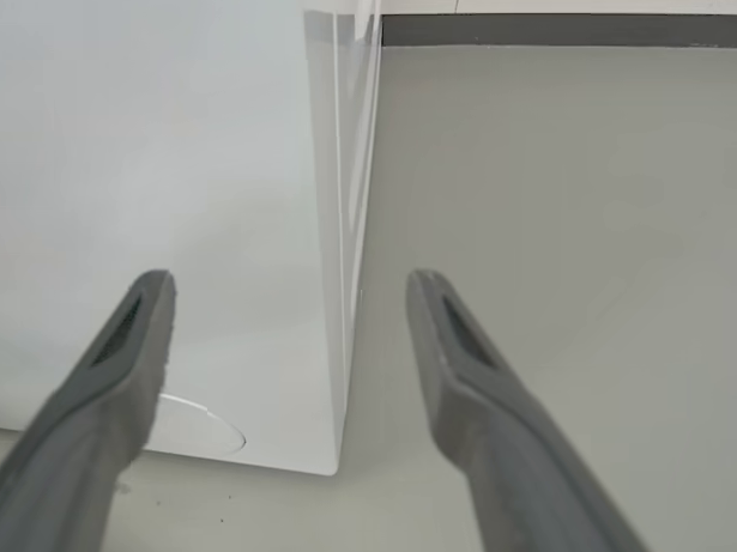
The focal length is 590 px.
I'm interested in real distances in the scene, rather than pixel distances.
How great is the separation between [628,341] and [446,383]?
1.553 ft

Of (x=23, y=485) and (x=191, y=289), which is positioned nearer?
(x=23, y=485)

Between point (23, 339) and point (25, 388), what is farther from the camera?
point (25, 388)

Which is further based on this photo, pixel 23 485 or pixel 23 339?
pixel 23 339

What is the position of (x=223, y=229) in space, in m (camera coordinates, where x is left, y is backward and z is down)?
(0.053, -0.206, -0.017)

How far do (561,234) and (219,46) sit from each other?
49.1cm

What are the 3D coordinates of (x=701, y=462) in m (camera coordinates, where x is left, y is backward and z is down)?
(-0.234, -0.454, 0.133)

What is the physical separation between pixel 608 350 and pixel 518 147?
0.833ft

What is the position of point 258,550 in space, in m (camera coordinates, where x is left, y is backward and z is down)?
(0.078, -0.406, 0.191)

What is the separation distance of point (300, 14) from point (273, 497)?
37.0cm

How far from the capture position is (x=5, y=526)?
5.8cm

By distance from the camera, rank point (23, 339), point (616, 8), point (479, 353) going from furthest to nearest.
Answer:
point (616, 8) > point (23, 339) > point (479, 353)

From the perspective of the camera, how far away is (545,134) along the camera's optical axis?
675mm

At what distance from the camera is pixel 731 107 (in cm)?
69.9

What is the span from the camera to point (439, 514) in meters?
0.43

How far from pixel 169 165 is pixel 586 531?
0.16 m

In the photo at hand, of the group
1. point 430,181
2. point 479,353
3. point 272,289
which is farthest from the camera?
point 430,181

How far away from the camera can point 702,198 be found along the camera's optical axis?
61.5 cm

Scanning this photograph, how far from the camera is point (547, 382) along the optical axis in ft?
1.61

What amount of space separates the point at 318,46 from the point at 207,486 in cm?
36.5

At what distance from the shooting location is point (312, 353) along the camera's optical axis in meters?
0.27

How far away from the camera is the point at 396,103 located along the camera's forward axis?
0.71 meters

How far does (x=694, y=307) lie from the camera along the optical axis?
537 mm
